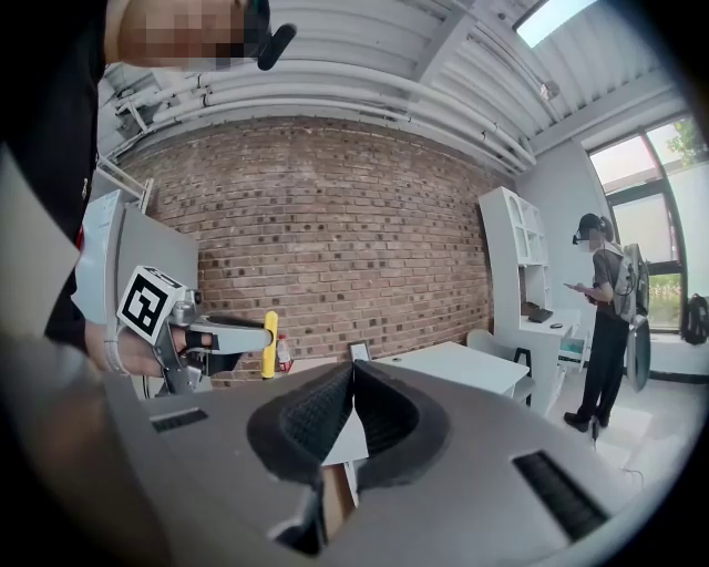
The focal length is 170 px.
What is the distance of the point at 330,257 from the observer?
1.029 metres

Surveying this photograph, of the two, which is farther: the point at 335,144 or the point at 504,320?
the point at 504,320

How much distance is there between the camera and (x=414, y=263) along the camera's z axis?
3.815ft

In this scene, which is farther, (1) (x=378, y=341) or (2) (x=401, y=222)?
(2) (x=401, y=222)

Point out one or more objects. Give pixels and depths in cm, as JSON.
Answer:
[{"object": "screwdriver", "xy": [269, 343], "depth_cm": 20.5}]

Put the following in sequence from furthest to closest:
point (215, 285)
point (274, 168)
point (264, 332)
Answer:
point (274, 168) > point (215, 285) > point (264, 332)

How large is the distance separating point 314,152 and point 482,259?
173.3 centimetres

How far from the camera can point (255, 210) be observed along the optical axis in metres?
0.941

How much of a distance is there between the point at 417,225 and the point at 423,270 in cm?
35.3

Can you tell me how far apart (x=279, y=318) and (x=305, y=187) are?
2.847ft

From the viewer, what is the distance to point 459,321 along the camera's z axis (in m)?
1.222

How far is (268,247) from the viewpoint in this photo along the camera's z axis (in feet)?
3.104

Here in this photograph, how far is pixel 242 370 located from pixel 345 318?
28.56 inches

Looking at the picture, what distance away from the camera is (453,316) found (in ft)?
3.978

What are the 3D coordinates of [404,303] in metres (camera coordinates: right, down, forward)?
(0.360, 0.163, 1.118)

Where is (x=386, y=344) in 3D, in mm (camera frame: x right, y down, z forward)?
(223, 432, 1064)

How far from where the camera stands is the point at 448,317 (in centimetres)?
119.8

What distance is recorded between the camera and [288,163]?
1.014 metres
